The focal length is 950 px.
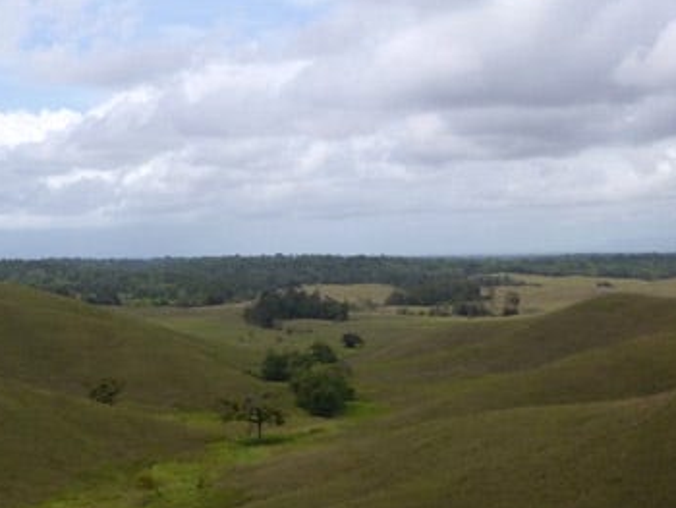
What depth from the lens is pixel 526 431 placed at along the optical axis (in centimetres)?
6761

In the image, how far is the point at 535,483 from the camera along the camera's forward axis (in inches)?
2297

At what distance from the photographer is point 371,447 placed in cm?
7801

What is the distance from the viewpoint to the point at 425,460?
226ft

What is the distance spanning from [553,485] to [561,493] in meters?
1.25

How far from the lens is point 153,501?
75.6 metres

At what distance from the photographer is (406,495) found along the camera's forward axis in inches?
2437

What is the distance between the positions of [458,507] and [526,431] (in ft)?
36.3

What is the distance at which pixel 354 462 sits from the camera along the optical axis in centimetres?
7506

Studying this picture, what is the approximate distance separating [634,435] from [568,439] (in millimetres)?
4465

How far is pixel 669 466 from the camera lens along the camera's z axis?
5545 centimetres

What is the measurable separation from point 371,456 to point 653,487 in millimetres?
25274

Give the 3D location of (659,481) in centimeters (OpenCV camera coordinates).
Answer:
(1674, 1206, 5421)

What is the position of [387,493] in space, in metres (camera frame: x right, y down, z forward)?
(2.90, 15.45, 63.40)

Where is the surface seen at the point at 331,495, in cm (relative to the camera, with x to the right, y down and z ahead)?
(-73, 1679, 6777)

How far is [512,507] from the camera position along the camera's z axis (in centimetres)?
5660
